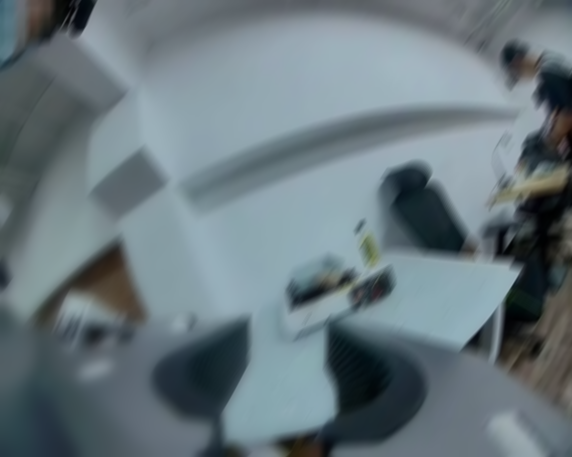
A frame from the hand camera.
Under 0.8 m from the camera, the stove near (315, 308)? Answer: yes
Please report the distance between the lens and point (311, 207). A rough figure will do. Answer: around 0.84 m
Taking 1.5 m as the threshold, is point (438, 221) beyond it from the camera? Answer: no
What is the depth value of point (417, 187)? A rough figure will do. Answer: around 0.77 m
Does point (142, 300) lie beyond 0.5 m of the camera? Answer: yes
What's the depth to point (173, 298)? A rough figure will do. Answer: around 0.63 m
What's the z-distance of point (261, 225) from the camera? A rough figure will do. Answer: around 0.83 m
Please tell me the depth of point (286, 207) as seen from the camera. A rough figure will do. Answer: around 0.84 m
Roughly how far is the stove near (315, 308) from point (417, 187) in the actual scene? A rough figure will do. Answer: around 0.86 m
